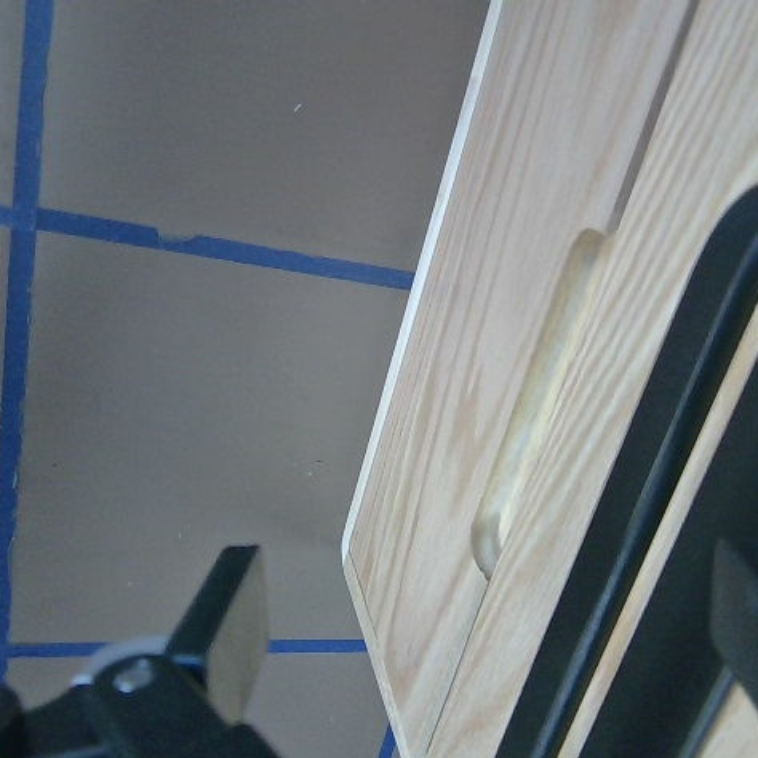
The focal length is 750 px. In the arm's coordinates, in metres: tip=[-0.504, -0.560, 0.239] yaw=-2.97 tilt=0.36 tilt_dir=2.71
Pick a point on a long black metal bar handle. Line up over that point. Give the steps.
Long black metal bar handle: at (747, 243)
Where the gripper would land: (323, 278)
Error right in the image ≈ 0.038 m
Error up in the image ≈ 0.069 m
Image right, in the arm's axes = (cos(yaw), sin(yaw)) = (cos(-2.97), sin(-2.97)) = (-0.985, -0.171)
Image up, in the arm's axes = (-sin(yaw), cos(yaw)) = (0.171, -0.985)
Move = error right × image right + error up × image up = 0.038 × (-0.985, -0.171) + 0.069 × (0.171, -0.985) = (-0.026, -0.074) m
New position = tip + move = (-0.504, -0.560) + (-0.026, -0.074) = (-0.530, -0.634) m
Distance to move = √((-0.026)² + (-0.074)²) = 0.078 m
Already lined up (within 0.02 m)? 0.078 ≥ 0.02, so no
